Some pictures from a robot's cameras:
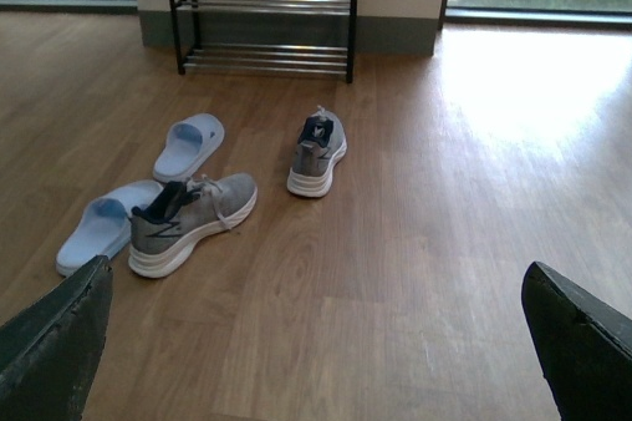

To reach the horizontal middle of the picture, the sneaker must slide right.
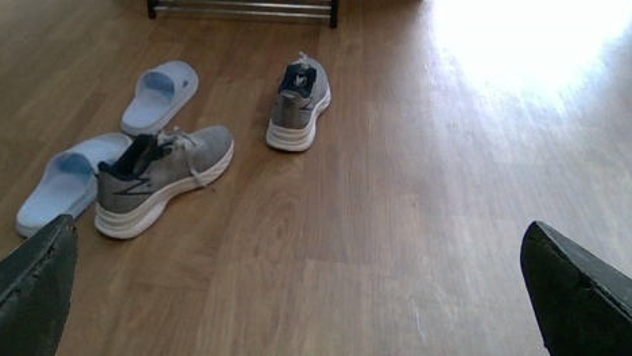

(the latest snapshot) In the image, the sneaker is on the left.
